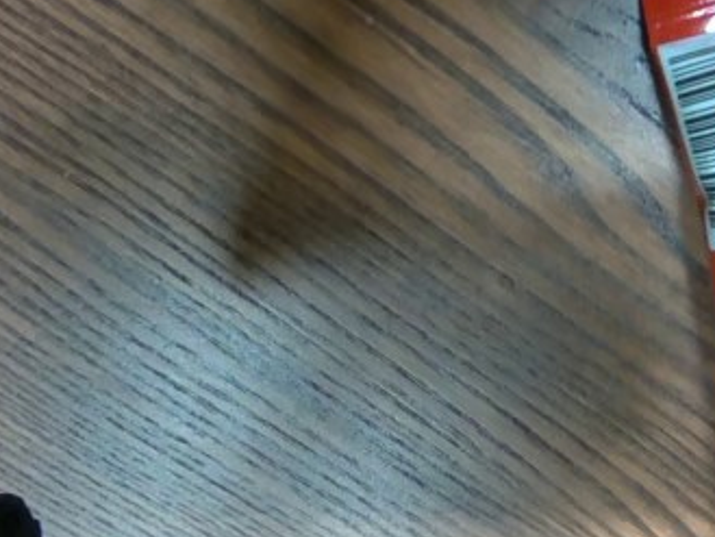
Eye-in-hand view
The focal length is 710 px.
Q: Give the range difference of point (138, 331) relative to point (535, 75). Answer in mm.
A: By about 27 mm.
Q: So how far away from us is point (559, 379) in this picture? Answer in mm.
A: About 127 mm.
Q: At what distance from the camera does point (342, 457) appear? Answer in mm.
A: It's about 140 mm away.
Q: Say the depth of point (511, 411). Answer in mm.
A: Maybe 131 mm.
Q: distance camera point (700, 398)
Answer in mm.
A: Approximately 124 mm.
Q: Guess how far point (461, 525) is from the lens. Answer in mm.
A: Depth: 141 mm.
